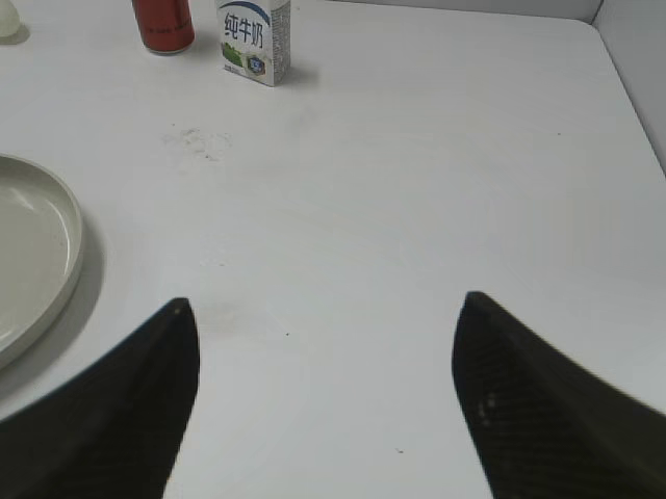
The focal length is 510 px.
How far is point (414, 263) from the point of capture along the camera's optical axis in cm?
39.0

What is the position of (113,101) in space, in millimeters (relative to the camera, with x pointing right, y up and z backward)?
(-218, 127, -506)

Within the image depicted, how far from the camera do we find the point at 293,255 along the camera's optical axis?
0.394 metres

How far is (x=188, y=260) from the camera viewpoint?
390 mm

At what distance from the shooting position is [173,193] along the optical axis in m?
0.431

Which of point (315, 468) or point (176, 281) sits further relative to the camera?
point (176, 281)

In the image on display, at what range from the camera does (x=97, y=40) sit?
1.869ft

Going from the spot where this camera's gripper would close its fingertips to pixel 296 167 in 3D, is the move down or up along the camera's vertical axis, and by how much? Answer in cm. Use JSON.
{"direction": "up", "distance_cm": 8.1}

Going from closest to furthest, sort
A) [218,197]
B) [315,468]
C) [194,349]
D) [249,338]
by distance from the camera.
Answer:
[194,349], [315,468], [249,338], [218,197]

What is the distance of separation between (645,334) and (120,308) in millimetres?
367

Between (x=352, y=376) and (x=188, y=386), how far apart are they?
0.236 m

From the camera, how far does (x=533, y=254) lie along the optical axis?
396 millimetres

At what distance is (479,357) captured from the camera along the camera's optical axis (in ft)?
0.353

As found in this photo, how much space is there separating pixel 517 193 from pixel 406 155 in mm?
102

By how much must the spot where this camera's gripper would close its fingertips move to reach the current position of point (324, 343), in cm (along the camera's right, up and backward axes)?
(-0.6, -5.2, -22.7)

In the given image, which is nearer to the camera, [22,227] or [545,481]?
[545,481]

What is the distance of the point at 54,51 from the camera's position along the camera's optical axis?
55.6cm

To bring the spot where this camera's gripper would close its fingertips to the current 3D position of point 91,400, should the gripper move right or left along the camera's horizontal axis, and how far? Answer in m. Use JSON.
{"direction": "left", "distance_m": 0.034}

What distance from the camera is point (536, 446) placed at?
0.085 meters

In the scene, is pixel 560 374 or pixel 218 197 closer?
pixel 560 374

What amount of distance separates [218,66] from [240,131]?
11.0 centimetres

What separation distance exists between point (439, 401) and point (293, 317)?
0.112 metres

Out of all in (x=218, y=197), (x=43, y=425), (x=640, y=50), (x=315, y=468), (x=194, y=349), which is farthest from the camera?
(x=640, y=50)

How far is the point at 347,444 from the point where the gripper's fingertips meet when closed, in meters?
0.214

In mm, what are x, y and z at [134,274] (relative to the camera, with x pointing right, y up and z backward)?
(-149, -33, -382)

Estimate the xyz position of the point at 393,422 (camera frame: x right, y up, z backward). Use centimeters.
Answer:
(3.6, -11.8, -31.6)

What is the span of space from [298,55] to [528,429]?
1.740 ft
